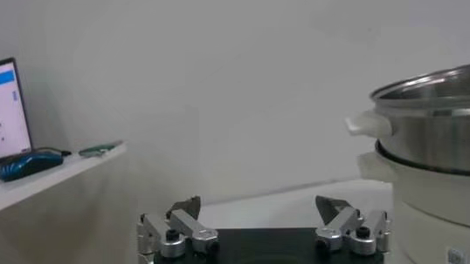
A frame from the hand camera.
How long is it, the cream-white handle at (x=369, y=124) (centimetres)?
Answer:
6.1
